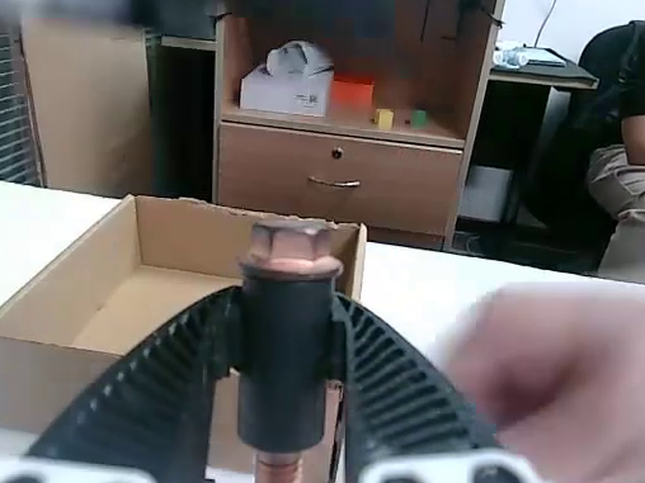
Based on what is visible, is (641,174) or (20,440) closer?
(20,440)

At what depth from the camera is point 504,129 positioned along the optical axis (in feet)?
5.07

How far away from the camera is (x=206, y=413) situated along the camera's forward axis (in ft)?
0.33

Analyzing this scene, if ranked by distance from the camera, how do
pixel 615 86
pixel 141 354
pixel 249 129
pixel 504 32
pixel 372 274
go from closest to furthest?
pixel 141 354 → pixel 372 274 → pixel 249 129 → pixel 615 86 → pixel 504 32

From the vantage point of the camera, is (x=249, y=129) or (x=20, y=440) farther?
(x=249, y=129)

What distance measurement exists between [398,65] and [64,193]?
0.94 metres

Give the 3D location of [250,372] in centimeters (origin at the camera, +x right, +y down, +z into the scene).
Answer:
(-1.6, 2.8, 12.6)

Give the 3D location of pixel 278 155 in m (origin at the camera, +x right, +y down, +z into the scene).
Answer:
(-0.082, -0.162, 1.065)

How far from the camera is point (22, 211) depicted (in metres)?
0.41

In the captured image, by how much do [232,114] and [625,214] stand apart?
2.453 ft

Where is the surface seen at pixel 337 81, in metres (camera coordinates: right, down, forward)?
(0.031, -0.336, 1.195)

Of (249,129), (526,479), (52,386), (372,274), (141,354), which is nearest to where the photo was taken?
(526,479)

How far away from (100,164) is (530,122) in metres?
1.07

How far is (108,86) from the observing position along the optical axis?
3.645 feet

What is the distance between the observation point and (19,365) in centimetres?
21.9

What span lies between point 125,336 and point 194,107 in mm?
1269

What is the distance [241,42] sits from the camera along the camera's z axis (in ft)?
3.66

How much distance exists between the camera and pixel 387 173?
41.45 inches

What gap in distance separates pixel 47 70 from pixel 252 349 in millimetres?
952

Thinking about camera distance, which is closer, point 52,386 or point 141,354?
point 141,354

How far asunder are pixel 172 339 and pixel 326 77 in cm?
109.8

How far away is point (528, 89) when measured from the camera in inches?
57.88

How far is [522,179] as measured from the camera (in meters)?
1.62
